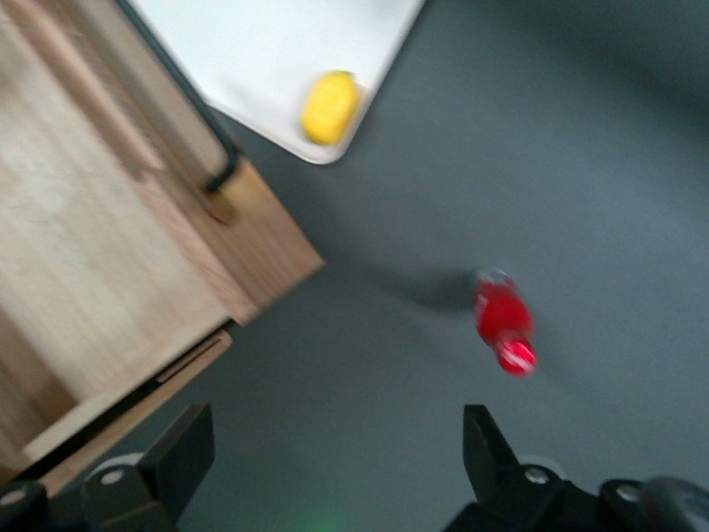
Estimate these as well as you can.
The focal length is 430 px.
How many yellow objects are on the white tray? There is one yellow object on the tray.
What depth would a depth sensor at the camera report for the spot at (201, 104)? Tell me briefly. 227 millimetres or so.
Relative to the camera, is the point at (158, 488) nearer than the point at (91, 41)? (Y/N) Y
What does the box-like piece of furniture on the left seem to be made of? It seems to be made of light-coloured wood.
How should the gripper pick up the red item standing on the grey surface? Gently, around its middle, without tipping it
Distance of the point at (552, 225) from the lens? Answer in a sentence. Its depth is about 485 millimetres.
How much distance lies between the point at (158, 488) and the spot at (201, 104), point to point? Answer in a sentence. It comes to 189 millimetres.
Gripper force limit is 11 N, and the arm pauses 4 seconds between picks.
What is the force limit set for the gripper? 11 N
